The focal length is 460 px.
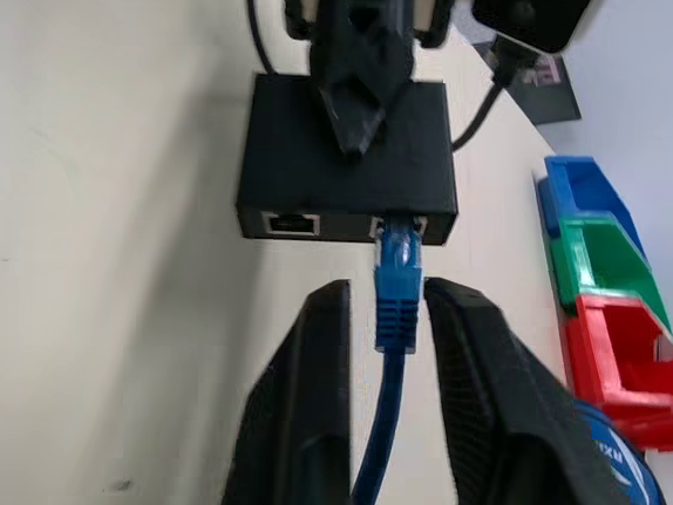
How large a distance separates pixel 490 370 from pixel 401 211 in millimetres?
55

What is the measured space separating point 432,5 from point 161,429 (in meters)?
0.17

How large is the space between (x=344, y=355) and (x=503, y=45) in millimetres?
157

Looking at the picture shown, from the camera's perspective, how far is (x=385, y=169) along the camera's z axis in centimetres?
11.5

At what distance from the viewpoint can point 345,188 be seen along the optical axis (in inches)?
4.37

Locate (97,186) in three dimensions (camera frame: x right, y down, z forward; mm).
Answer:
(-90, -25, 174)

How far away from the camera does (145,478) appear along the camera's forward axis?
5.88 inches

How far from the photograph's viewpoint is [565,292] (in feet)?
1.74

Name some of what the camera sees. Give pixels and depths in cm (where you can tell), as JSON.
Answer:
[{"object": "box", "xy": [346, 162], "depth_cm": 11.2}, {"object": "plugged-in cable", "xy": [394, 281]}]

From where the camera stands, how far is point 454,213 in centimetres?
11.3

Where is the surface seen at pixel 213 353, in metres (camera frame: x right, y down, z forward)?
(-0.048, 0.040, 0.183)

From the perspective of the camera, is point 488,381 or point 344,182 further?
point 344,182

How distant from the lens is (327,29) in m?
0.12

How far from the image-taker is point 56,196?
0.529 feet

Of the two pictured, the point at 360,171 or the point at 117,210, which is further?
the point at 117,210

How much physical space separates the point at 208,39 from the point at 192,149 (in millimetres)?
75

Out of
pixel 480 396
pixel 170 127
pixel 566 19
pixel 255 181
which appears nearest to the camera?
pixel 480 396

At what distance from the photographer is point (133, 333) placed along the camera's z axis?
6.41 inches
